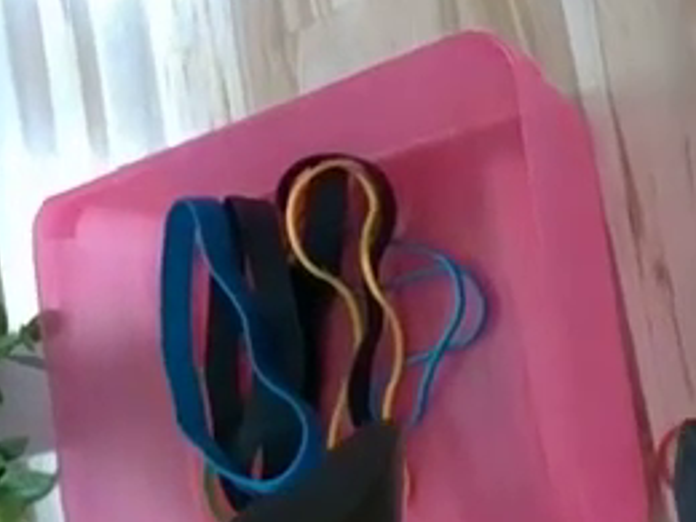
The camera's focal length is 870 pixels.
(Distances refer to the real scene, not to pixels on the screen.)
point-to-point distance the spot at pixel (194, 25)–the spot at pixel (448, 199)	17.8 cm
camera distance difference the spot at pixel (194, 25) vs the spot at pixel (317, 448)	8.8 cm
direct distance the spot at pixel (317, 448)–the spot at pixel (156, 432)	10.8 cm
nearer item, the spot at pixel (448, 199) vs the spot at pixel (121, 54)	The spot at pixel (448, 199)
